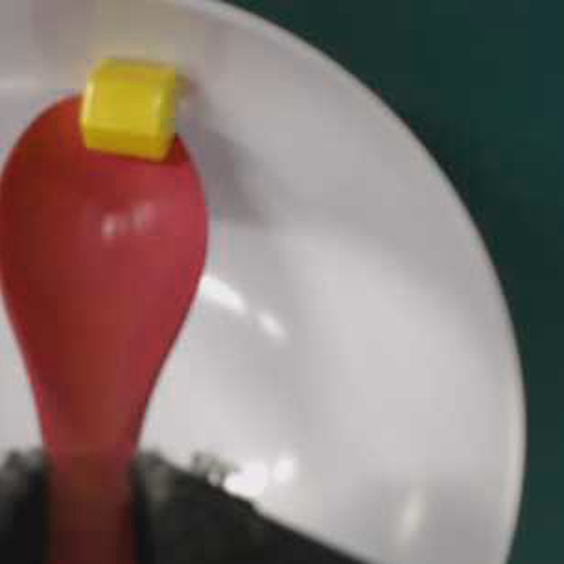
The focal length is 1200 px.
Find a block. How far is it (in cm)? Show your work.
Position in the image: (129, 94)
Opposite edges: (124, 153), (133, 61)
Size in the image = sqrt((133 - 124)^2 + (153 - 61)^2) = 92 px
Real size: about 1.5 cm
Depth = focal length * real size / size in the image = 1200 * 1.5 / 92 = 19.6 cm
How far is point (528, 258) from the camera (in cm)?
26.2
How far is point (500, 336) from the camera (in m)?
0.19
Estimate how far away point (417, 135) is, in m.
0.26
